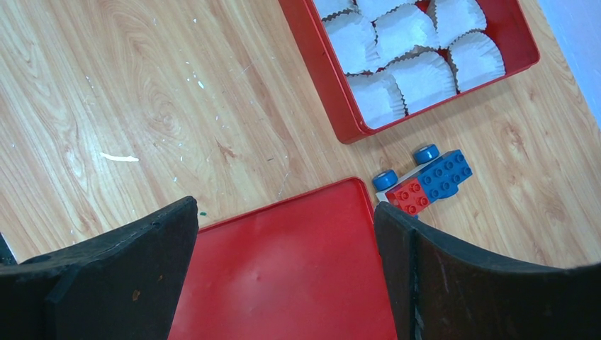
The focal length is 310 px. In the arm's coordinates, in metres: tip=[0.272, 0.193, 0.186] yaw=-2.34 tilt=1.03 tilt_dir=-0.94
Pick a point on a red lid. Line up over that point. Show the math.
Red lid: pixel (284, 282)
Where the gripper would land: (247, 207)
Offset right in the image ≈ 0.039 m
Offset up in the image ≈ -0.078 m
Image right, in the arm's axes = (cos(yaw), sin(yaw)) = (cos(-2.34), sin(-2.34)) = (-0.696, -0.718)
Image up, in the arm's axes = (-sin(yaw), cos(yaw)) = (0.718, -0.696)
Move = offset right · image right + offset up · image up = 0.039 · (-0.696, -0.718) + (-0.078) · (0.718, -0.696) = (-0.083, 0.026) m
Goal = tip + move = (0.272, 0.193) + (-0.083, 0.026) = (0.189, 0.219) m
Length of the move = √((-0.083)² + 0.026²) = 0.087 m
Lined up before the move (within 0.02 m)? 0.087 ≥ 0.02, so no
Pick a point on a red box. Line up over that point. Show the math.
Red box: pixel (507, 31)
Where the gripper would land: (247, 207)
Offset right in the image ≈ 0.310 m
Offset up in the image ≈ 0.215 m
Image right, in the arm's axes = (cos(yaw), sin(yaw)) = (cos(-2.34), sin(-2.34)) = (-0.696, -0.718)
Image up, in the arm's axes = (-sin(yaw), cos(yaw)) = (0.718, -0.696)
Move = offset right · image right + offset up · image up = 0.310 · (-0.696, -0.718) + 0.215 · (0.718, -0.696) = (-0.061, -0.372) m
Goal = tip + move = (0.272, 0.193) + (-0.061, -0.372) = (0.211, -0.179) m
Length of the move = √((-0.061)² + (-0.372)²) = 0.377 m
Lined up before the move (within 0.02 m)? 0.377 ≥ 0.02, so no
